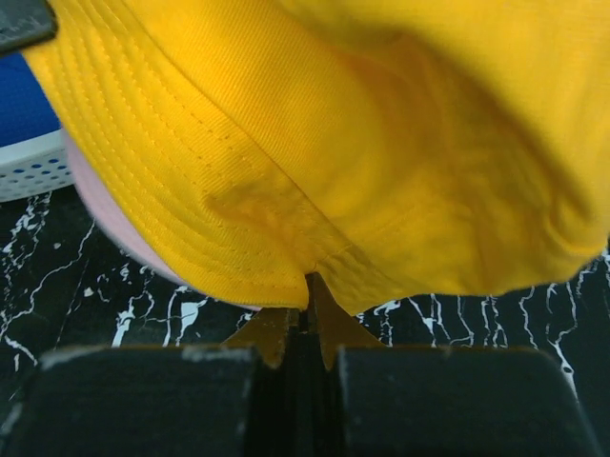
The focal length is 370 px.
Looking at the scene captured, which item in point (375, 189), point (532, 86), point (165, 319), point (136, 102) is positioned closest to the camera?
point (532, 86)

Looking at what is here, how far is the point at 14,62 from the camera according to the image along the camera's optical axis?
279 mm

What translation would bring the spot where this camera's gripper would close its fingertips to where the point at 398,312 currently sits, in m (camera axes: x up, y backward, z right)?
(-0.045, -0.151, 0.074)

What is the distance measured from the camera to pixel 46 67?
4.62 inches

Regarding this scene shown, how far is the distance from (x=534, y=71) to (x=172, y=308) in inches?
10.86

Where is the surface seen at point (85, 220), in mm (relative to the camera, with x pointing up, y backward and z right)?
(10, -306, -185)

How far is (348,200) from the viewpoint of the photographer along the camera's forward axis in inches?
4.70

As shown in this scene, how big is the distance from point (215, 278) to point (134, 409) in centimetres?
7.4

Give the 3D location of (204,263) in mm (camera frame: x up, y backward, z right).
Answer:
(-8, -103, -29)

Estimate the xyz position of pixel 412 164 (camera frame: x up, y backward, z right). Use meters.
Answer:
(0.022, -0.120, 0.033)

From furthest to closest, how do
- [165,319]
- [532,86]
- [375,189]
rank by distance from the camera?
[165,319]
[375,189]
[532,86]

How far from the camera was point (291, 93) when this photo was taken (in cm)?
10.4

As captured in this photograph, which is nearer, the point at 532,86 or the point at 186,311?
the point at 532,86

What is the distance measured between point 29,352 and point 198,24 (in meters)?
0.284

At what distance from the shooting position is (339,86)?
10.7 centimetres

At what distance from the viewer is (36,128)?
0.286 m

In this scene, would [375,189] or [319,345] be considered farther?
[375,189]

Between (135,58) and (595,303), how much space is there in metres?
0.381

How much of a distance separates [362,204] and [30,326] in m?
0.283

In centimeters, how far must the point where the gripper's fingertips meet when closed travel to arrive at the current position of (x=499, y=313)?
23.0

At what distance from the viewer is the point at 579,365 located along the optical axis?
0.977 ft

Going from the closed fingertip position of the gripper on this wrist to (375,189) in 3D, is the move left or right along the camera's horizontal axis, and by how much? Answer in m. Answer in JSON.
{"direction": "right", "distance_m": 0.023}

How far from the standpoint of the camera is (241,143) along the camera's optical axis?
10.1 centimetres

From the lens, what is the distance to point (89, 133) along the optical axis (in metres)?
0.109

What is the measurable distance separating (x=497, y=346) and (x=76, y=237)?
1.176 ft

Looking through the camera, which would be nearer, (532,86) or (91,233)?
(532,86)

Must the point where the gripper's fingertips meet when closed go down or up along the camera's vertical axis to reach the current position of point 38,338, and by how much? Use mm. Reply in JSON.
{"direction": "down", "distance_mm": 59}
